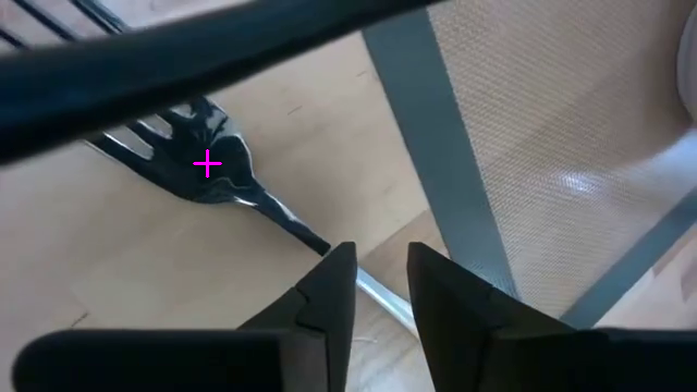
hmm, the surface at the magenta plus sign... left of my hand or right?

left

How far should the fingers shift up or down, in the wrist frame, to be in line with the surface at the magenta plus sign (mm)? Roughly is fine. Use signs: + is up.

34

